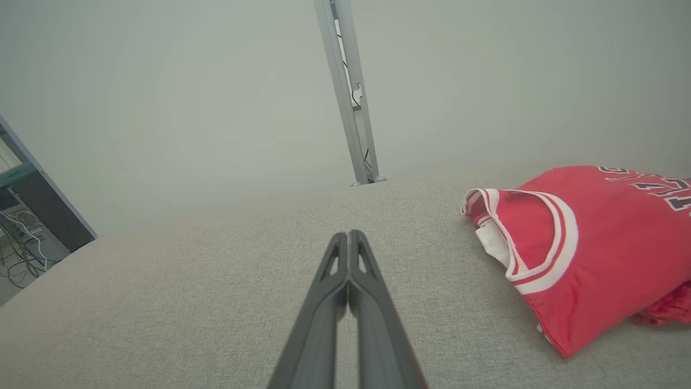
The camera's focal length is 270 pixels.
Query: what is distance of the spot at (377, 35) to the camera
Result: 0.620 metres
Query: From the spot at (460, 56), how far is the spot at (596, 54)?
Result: 0.315 metres
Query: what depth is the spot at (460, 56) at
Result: 0.623 metres
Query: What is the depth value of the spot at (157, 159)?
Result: 0.795 metres
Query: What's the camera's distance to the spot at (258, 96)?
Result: 0.698 metres
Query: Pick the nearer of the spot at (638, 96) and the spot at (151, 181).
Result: The spot at (638, 96)
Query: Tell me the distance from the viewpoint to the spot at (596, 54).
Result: 0.587 metres
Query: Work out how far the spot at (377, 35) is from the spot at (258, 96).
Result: 0.331 metres
